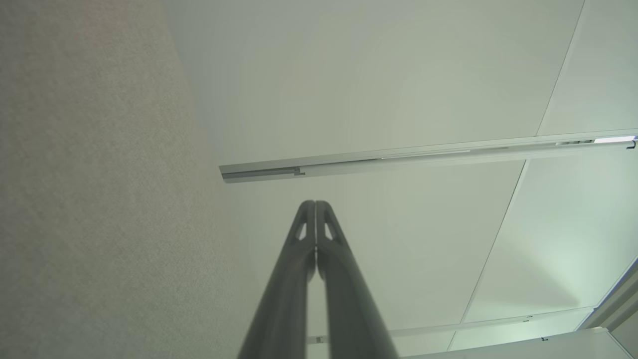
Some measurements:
The distance from the camera to the point at column 558, row 238 minus the distance to the point at column 118, row 123 comes out to 31 inches.
The segment joining the point at column 66, row 108 and the point at column 365, row 145 has a length of 27 inches.
Of the point at column 85, row 247 and the point at column 365, row 145, the camera is farther from the point at column 365, row 145.
The image puts the point at column 288, row 207 at a depth of 35 inches.
Looking through the camera, the point at column 74, row 196 is about 6 inches away.
Seen from the camera, the point at column 66, row 108 lies at a depth of 6 inches.
